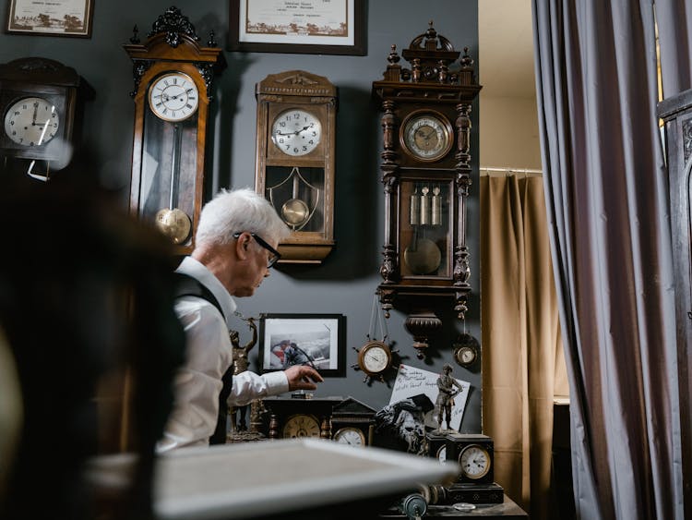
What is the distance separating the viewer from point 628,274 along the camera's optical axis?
2.46 meters

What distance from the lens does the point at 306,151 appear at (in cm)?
300

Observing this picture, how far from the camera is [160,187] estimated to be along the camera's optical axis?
9.70 feet

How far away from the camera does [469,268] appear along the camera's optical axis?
3018mm

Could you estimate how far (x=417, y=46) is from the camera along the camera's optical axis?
309 centimetres

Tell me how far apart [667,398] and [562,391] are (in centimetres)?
215

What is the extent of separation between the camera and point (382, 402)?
303cm

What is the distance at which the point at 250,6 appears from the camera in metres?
3.26

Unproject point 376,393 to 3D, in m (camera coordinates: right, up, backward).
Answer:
(0.15, -0.66, -3.04)

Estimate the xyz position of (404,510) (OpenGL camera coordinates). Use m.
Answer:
(0.23, -0.97, -2.40)

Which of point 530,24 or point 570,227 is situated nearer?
point 570,227

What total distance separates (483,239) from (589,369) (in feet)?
5.37

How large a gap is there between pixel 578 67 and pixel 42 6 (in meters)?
2.71

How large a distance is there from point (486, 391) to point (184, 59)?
2523mm

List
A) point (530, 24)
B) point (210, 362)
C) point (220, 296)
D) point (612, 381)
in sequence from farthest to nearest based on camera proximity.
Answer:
point (530, 24) → point (612, 381) → point (220, 296) → point (210, 362)

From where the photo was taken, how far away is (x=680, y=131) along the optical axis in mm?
1861

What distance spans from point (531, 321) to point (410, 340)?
1.34m

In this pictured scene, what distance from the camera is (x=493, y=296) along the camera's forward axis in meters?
3.88

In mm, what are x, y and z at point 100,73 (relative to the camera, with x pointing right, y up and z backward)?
(-1266, 960, -3172)

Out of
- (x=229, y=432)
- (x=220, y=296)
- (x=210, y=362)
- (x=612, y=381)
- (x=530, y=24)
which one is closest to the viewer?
(x=210, y=362)

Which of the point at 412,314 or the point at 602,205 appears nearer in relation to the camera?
the point at 602,205

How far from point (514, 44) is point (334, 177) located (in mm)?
2077

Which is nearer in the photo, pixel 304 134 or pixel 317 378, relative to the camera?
pixel 317 378
